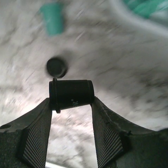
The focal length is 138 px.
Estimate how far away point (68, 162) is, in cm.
26.2
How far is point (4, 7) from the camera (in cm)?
22.7
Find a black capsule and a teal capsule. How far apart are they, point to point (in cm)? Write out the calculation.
Black capsule: at (71, 92), depth ≈ 13.8 cm
Teal capsule: at (52, 19), depth ≈ 20.0 cm
Offset across the image ≈ 10.8 cm
Depth offset = 20.0 - 13.8 = 6.2 cm
Distance = sqrt(offset across the image^2 + depth offset^2) = sqrt(10.8^2 + 6.2^2) = 12.5 cm
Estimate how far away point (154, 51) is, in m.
0.23
